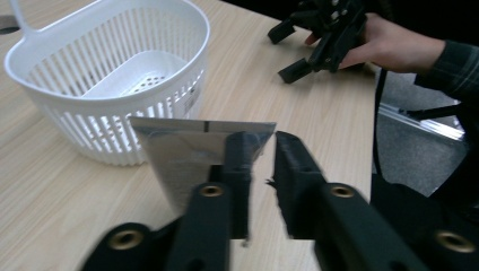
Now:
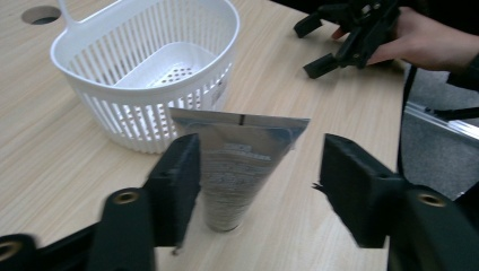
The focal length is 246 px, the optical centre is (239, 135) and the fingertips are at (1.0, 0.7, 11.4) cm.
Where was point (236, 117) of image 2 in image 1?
[200, 124]
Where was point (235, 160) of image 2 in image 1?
[204, 169]
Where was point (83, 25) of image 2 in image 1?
[42, 34]
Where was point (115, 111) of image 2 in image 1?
[81, 123]
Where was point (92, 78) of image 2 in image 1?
[56, 90]
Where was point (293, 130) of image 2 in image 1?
[260, 135]
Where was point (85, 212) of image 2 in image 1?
[50, 233]
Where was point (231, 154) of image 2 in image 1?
[199, 162]
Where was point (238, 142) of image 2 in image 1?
[205, 150]
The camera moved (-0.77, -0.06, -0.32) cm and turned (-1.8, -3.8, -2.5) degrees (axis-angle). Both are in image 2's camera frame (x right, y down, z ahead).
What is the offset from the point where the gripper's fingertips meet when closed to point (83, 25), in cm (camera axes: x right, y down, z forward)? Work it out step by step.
Same point in image 1: (42, 34)
Lens distortion: small
With the camera's turn undone = (42, 34) rotated by (1.8, 3.8, 2.5) degrees = (70, 22)
Shift in x = 70 - 83 = -13 px
Pixels from centre = 70 - 239 = -169 px
Depth = (focal length * move right - pixels from centre * move ahead) / shift = (246 * (-0.77) - (-169) * (-0.32)) / (-13) = (-189.42 - 54.08) / (-13) = -243.5 / (-13) = 18.7 cm
Right of the camera: about -12.0 cm
Down from the camera: about -8.5 cm
Offset = (right, down, depth) - fingertips = (-12.0, -8.5, 18.7) - (1.0, 0.7, 11.4) = (-13.0, -9.2, 7.3) cm
Between the fingers? no
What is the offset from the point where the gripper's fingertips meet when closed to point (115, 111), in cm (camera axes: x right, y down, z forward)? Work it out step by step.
Same point in image 1: (81, 123)
Lens distortion: small, but the point shifts too little to triangulate reliably
Depth by eye: about 18.7 cm
Right of the camera = (x - centre x) * depth / focal length = (115 - 239) * 18.7 / 246 = -9.4 cm
Down from the camera = (y - centre y) * depth / focal length = (111 - 135) * 18.7 / 246 = -1.8 cm
Offset = (right, down, depth) - fingertips = (-9.4, -1.8, 18.7) - (1.0, 0.7, 11.4) = (-10.4, -2.5, 7.3) cm
Between the fingers? no
